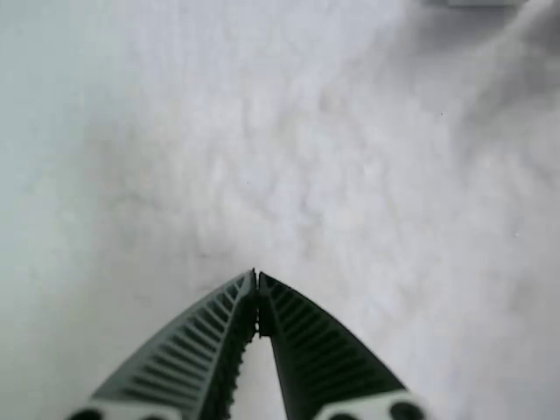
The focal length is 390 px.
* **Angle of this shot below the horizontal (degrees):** 75
